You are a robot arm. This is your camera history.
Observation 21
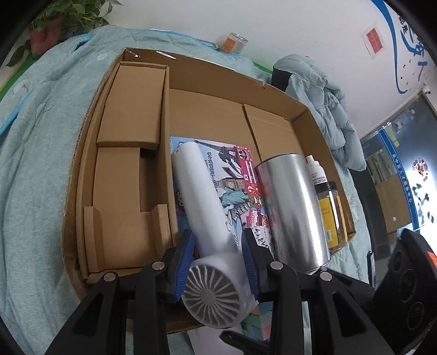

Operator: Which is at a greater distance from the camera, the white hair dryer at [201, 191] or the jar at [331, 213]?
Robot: The jar
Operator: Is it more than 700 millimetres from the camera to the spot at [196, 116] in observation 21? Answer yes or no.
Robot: No
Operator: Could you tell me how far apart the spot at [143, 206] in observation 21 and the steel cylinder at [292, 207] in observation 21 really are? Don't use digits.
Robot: One hundred eighty-two millimetres
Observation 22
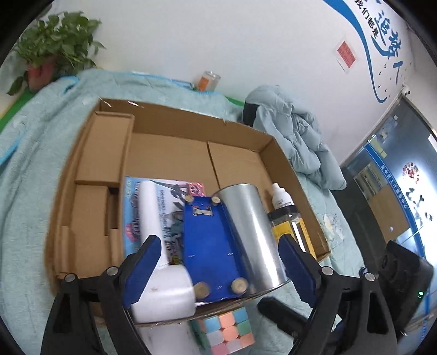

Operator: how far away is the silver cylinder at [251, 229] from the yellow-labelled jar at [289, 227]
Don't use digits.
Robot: Eighty-two millimetres
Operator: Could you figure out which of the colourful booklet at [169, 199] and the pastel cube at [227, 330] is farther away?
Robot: The colourful booklet
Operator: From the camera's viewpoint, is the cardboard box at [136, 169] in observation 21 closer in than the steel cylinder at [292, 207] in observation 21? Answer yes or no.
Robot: Yes
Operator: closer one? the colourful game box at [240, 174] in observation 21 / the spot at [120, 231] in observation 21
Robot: The spot at [120, 231] in observation 21
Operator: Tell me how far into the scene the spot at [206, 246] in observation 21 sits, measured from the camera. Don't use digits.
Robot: One hundred twenty-four millimetres
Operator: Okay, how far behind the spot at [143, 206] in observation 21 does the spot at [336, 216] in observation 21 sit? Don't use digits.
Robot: Sixty-four millimetres
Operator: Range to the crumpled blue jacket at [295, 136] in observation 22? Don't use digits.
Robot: Five hundred seventeen millimetres
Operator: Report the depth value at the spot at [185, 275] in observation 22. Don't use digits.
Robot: One hundred forty-four millimetres
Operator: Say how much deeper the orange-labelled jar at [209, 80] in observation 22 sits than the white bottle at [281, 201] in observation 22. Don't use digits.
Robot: Two hundred ninety-three millimetres
